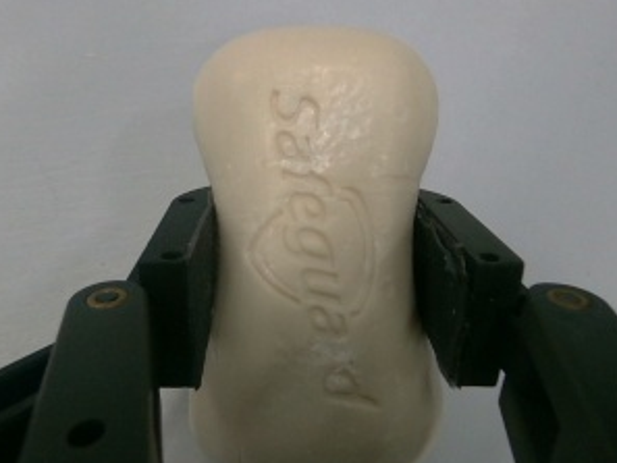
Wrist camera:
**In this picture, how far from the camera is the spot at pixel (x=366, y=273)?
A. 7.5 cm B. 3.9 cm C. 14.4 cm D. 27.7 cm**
A

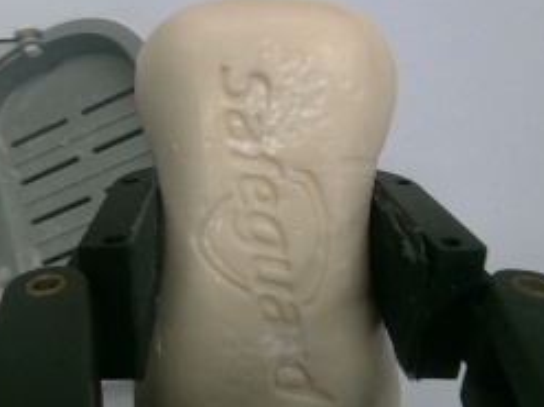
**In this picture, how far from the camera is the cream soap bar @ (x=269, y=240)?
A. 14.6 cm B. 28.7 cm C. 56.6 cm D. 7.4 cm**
D

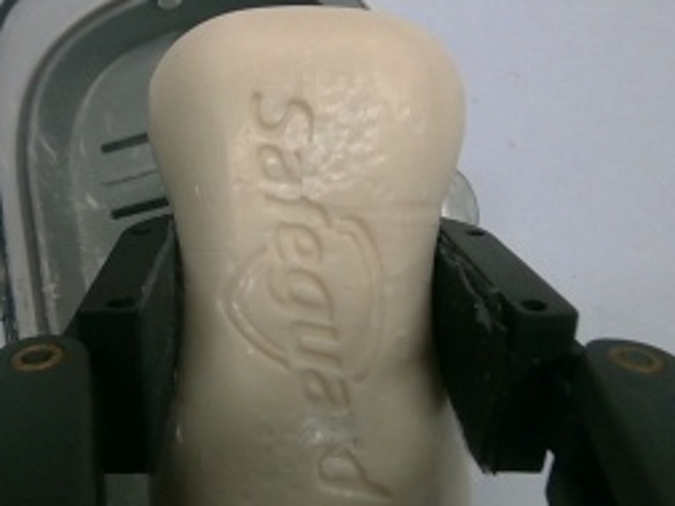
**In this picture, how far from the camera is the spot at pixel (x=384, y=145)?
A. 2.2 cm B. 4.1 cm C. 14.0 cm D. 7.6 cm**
D

